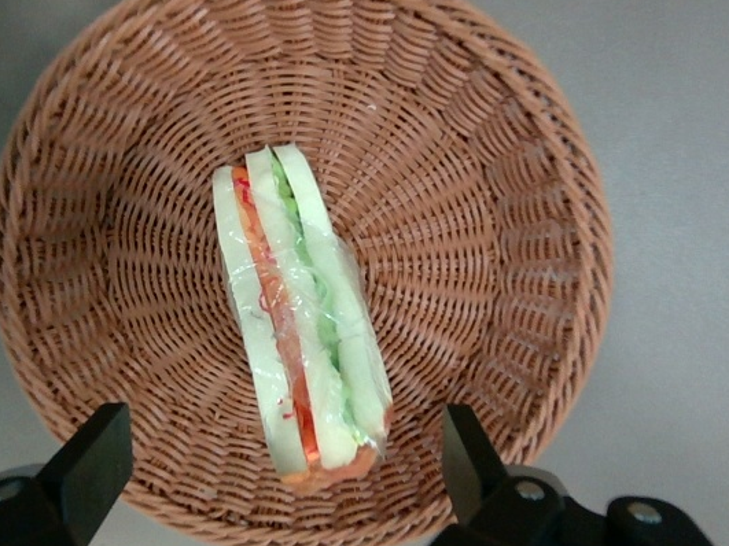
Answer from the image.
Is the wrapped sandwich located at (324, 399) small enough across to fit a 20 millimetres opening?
No

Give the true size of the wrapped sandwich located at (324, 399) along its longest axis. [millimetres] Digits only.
150

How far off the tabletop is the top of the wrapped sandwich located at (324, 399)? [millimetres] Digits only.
120

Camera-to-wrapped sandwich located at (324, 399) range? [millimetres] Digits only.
195

